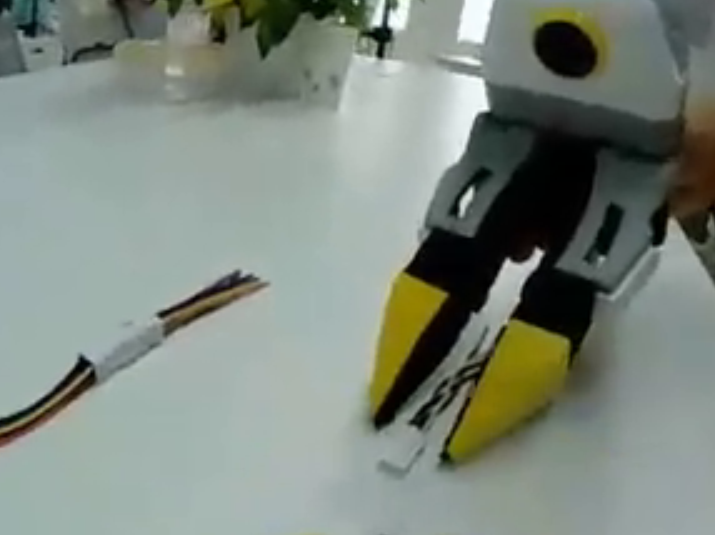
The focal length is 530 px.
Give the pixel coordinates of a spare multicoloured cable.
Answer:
(96, 366)

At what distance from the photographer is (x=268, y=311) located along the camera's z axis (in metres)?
0.222

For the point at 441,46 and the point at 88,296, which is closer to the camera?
the point at 88,296

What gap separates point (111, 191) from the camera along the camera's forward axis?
32.8 centimetres

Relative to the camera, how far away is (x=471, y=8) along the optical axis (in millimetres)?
4910

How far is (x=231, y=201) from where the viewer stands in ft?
1.098

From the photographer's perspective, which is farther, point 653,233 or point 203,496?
point 653,233

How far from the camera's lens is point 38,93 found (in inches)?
27.23

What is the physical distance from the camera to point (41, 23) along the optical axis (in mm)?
3271

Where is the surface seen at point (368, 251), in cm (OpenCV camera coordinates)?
(0.6, -0.9, 28.9)

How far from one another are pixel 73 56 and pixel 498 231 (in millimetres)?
1498

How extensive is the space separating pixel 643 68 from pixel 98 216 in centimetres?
28.9

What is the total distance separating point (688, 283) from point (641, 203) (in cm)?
21.3

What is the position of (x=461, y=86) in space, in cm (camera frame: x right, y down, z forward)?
(25.8, -46.3, 127.1)

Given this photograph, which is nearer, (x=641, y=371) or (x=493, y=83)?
(x=493, y=83)

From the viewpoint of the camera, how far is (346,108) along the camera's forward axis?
0.707 metres

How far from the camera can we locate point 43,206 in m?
0.296

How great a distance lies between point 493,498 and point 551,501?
0.062 ft
